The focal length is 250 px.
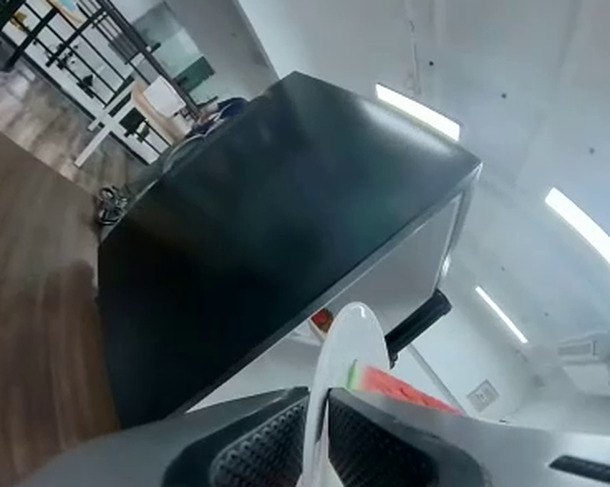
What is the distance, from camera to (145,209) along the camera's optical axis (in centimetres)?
36.7

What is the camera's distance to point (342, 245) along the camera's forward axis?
21.0 cm

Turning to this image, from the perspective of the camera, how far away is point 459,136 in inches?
82.57

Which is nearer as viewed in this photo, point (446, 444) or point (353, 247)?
point (446, 444)

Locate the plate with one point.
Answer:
(343, 378)

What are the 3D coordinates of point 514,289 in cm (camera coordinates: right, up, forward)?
(361.1, -72.5, 346.1)

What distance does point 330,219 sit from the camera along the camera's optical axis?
22.5 cm

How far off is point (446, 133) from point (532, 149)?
3.607ft

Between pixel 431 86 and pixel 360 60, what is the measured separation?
1.18 meters

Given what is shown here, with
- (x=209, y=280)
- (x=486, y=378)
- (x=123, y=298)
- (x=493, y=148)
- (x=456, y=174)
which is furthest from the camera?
(x=486, y=378)

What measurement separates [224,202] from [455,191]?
9.69 inches

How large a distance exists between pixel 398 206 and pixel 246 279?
0.15 meters

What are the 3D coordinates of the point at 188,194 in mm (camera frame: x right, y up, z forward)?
(-163, 70, 334)

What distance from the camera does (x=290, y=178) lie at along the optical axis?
0.27 metres

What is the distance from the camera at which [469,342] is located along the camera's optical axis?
4280mm

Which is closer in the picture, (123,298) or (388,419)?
(388,419)

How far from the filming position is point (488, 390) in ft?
12.37

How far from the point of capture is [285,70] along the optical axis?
10.138 ft
